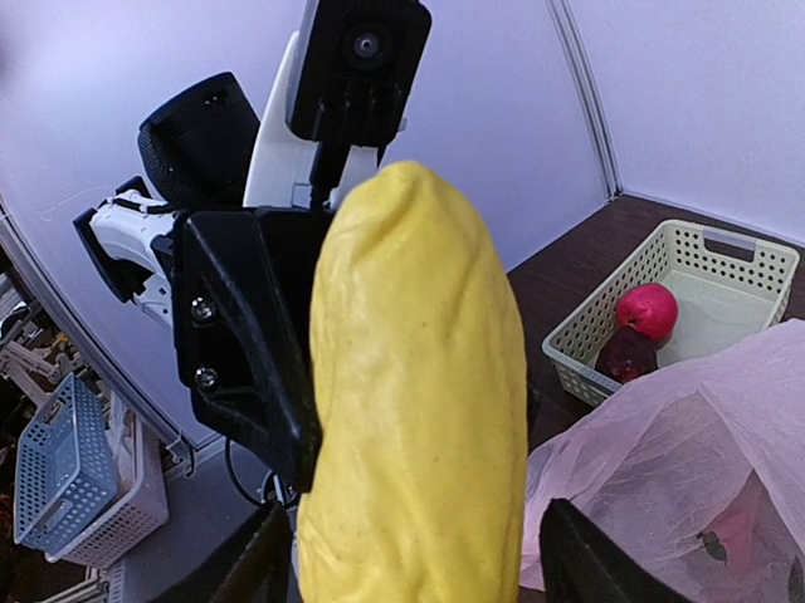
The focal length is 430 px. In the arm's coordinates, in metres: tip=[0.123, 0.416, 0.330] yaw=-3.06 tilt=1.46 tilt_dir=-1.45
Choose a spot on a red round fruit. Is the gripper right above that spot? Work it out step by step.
Red round fruit: at (647, 310)
Spot straight below the gripper: (415, 527)
Gap right in the image ≈ 0.192 m
Gap up in the image ≈ 0.322 m
Image right, in the arm's axes = (cos(yaw), sin(yaw)) = (cos(-3.06), sin(-3.06)) = (-0.997, -0.082)
Image up, in the arm's axes = (-sin(yaw), cos(yaw)) = (0.082, -0.997)
Move = gap right · image right + gap up · image up = 0.192 · (-0.997, -0.082) + 0.322 · (0.082, -0.997) = (-0.165, -0.337) m
Goal = tip + move = (0.123, 0.416) + (-0.165, -0.337) = (-0.042, 0.079) m
Length of the move = √((-0.165)² + (-0.337)²) = 0.375 m
Lined up (within 0.02 m)? 0.375 ≥ 0.02, so no
